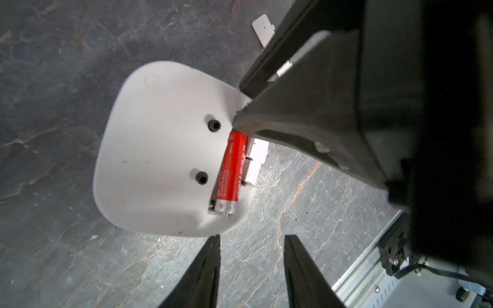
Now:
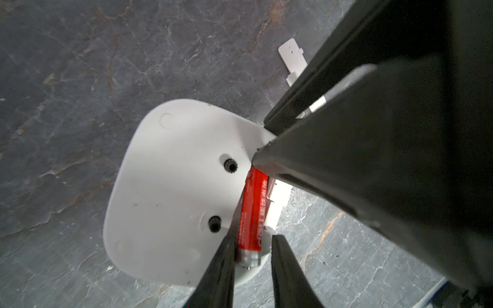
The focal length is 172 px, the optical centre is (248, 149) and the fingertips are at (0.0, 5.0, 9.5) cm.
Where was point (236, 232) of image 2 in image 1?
[219, 186]
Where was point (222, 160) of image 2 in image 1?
[206, 120]
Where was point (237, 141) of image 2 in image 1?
[219, 103]
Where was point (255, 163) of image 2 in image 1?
[236, 125]
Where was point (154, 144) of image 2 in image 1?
[139, 103]
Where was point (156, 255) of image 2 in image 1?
[149, 207]
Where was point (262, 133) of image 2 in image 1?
[241, 96]
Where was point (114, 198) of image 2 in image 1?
[103, 156]
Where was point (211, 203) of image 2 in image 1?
[197, 160]
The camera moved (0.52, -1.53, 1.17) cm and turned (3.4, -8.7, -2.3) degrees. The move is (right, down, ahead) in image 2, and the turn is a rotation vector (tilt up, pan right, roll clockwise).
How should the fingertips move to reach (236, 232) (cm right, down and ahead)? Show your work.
In image 1: (219, 186)
Lens distortion: small
With the camera's turn undone = (219, 186) rotated by (-3.4, 8.7, 2.3) degrees = (244, 196)
Parallax in y = 196 − 232 = -36 px
Pixels from centre = 196 − 149 = 47 px
Depth = (focal length × move down − pixels from centre × move ahead) ÷ parallax = (172 × (-1.53) − 47 × 1.17) ÷ (-36) = (-263.16 − 54.99) ÷ (-36) = -318.15 ÷ (-36) = 8.8 cm
Right of the camera ≈ -0.6 cm
Down from the camera ≈ 4.0 cm
From the fingertips = (right, down, depth) − fingertips = (-0.6, 4.0, 8.8) − (0.0, 5.0, 9.5) = (-0.6, -1.0, -0.7) cm
Between the fingers? maybe
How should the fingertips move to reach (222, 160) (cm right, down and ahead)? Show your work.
In image 1: (206, 120)
Lens distortion: small, but non-square pixels can throw off triangulation
Depth by eye ≈ 8.9 cm
Right of the camera = (x − centre x) × depth ÷ focal length = (222 − 248) × 8.9 ÷ 172 = -1.3 cm
Down from the camera = (y − centre y) × depth ÷ focal length = (160 − 149) × 8.9 ÷ 172 = 0.6 cm
From the fingertips = (right, down, depth) − fingertips = (-1.3, 0.6, 8.9) − (0.0, 5.0, 9.5) = (-1.3, -4.4, -0.6) cm
Between the fingers? no
